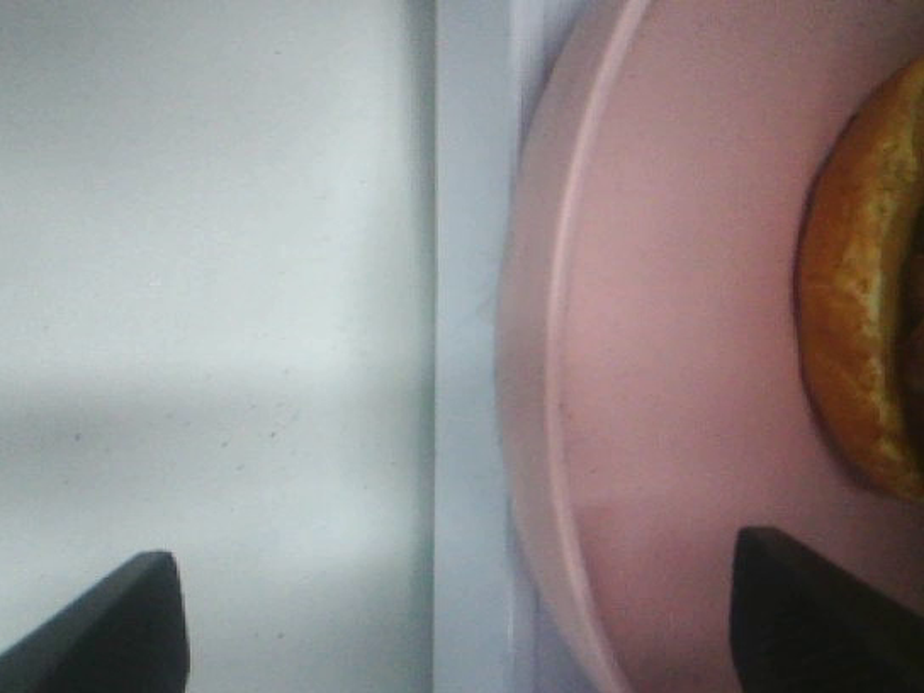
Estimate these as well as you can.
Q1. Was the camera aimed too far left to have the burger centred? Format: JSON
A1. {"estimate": "yes"}

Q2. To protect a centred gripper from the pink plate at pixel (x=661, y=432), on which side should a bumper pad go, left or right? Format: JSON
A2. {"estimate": "right"}

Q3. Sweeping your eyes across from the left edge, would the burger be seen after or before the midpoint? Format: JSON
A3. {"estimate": "after"}

